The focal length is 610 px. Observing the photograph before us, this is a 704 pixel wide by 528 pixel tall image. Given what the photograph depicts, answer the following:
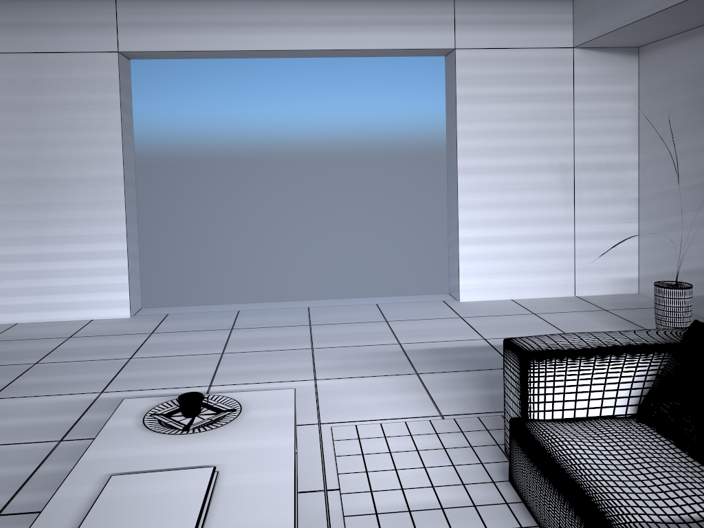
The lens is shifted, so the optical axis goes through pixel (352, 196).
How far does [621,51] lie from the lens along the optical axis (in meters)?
5.40

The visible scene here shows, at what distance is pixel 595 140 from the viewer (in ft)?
17.8

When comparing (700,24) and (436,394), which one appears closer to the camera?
(436,394)

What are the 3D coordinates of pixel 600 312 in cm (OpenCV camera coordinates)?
(201, 93, 489)

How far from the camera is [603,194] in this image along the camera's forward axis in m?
5.45

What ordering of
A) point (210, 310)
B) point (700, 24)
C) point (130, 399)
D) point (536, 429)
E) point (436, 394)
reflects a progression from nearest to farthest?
point (536, 429)
point (130, 399)
point (436, 394)
point (700, 24)
point (210, 310)

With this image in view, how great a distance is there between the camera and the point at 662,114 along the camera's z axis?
201 inches

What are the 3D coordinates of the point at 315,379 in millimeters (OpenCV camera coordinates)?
(-211, 1069, 3537)

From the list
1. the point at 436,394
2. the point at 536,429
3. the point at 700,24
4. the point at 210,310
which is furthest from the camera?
the point at 210,310

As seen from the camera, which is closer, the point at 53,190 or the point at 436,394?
the point at 436,394

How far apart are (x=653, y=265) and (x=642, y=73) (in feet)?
5.53

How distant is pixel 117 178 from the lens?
5.05 meters

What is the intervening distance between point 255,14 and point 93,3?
1.31 meters

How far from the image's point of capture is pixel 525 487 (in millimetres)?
2029

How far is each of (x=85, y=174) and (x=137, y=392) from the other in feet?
7.50

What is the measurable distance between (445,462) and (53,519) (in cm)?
155

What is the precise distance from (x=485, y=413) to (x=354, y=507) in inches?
40.6

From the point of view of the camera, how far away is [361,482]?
2.38 metres

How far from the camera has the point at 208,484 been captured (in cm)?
162

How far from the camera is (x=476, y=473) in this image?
95.7 inches

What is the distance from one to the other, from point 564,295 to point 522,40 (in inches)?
90.8

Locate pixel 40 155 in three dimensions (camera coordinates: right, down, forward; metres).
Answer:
(-2.56, -0.34, 4.98)

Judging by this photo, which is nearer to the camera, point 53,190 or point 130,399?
point 130,399
